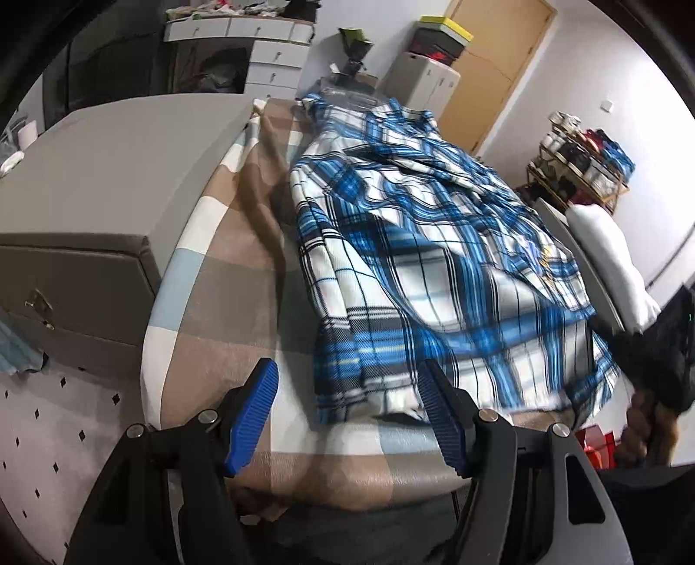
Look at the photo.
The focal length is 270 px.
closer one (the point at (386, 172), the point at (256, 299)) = point at (256, 299)
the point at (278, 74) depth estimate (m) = 0.947
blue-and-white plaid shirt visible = YES
